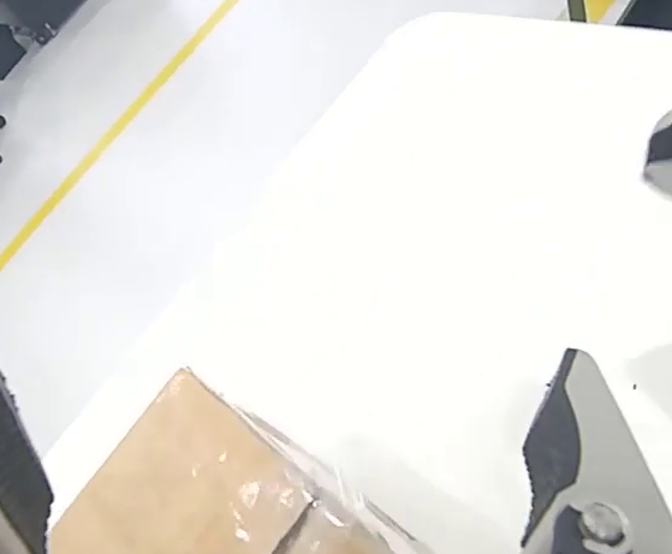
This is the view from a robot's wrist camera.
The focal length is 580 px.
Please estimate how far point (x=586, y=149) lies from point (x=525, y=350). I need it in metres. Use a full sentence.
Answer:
From point (x=586, y=149) to point (x=525, y=350) it is 0.178 metres.
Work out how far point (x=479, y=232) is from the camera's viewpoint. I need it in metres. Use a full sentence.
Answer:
Point (x=479, y=232) appears at a camera distance of 0.480 metres.
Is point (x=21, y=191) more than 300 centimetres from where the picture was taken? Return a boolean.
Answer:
False
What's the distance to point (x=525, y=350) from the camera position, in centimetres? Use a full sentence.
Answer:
The estimated depth of point (x=525, y=350) from the camera is 40.9 centimetres.
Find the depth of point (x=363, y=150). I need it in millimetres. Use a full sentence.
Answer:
Point (x=363, y=150) appears at a camera distance of 588 millimetres.
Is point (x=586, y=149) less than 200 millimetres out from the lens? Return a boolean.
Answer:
False
